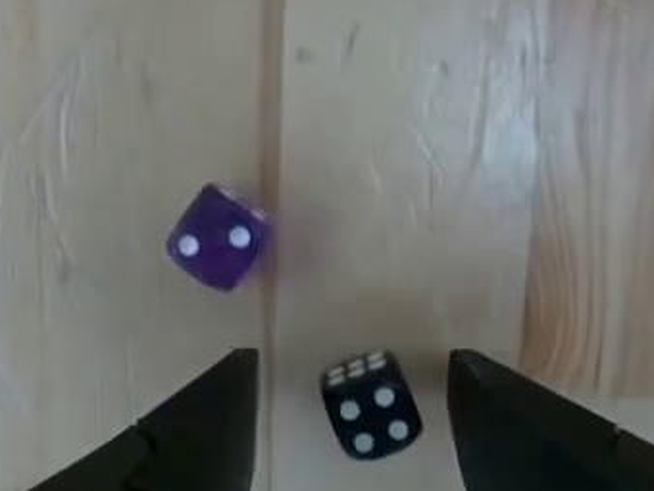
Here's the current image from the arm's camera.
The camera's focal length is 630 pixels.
If the image were displayed upside down on a monitor, which of the small purple die @ (218, 239) or the small black die @ (370, 407) would a viewer see further up the screen?
The small black die.

Trimming the picture from its right side, which would disappear sooner: the small purple die @ (218, 239) or the small black die @ (370, 407)?
The small black die.

Suppose a bug flipped the camera feed horizontally. Would the small purple die @ (218, 239) then show up to the left or right of the small black die @ (370, 407)?
Right.

